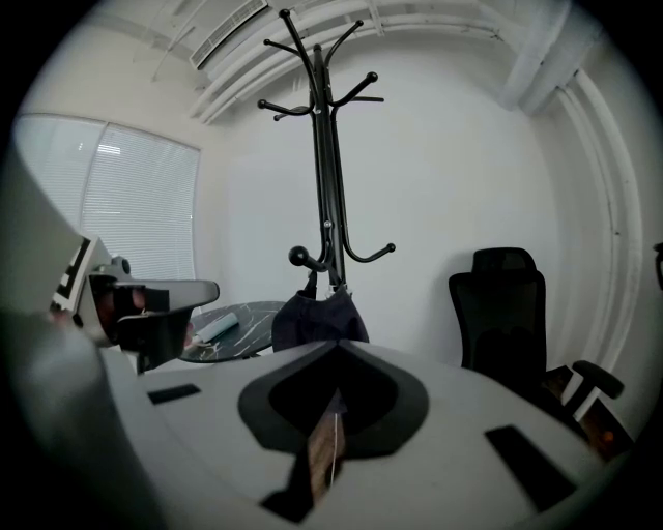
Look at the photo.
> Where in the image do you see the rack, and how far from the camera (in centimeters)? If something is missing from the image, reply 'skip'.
(330, 175), 26.3 cm
